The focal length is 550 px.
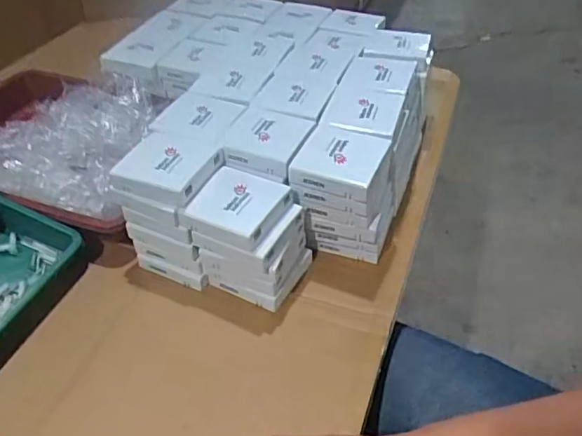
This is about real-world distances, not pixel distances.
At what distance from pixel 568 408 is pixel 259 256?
0.288 m

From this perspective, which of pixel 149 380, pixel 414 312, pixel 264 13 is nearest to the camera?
pixel 149 380

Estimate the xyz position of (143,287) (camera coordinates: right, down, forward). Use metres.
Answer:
(-0.161, 0.076, 0.596)

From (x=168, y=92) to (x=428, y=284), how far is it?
1.014 meters

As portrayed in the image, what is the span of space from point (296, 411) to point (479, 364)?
18.1cm

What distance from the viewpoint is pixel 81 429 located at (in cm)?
54.2

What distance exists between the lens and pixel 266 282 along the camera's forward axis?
21.76 inches

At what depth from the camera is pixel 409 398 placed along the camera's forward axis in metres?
0.516

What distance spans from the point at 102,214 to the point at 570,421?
0.502 meters

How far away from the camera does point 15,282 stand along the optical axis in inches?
22.95

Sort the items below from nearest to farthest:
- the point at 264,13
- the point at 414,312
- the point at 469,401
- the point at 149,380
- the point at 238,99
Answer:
1. the point at 469,401
2. the point at 149,380
3. the point at 238,99
4. the point at 264,13
5. the point at 414,312

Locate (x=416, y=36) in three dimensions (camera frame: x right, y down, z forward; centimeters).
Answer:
(17.9, -25.9, 77.9)

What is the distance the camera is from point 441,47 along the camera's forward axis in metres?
2.191

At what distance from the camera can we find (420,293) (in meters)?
1.526

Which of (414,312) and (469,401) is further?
(414,312)

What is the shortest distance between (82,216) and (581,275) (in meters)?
1.489

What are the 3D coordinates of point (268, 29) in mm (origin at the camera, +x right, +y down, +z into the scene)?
(-32, -274, 795)

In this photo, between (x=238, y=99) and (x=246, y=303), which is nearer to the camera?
(x=246, y=303)

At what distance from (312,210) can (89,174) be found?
28.2cm

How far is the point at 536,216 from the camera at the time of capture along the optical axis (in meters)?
1.733

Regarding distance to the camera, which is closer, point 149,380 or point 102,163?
point 149,380

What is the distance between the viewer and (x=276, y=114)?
0.619 m

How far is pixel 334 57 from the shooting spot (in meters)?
0.737
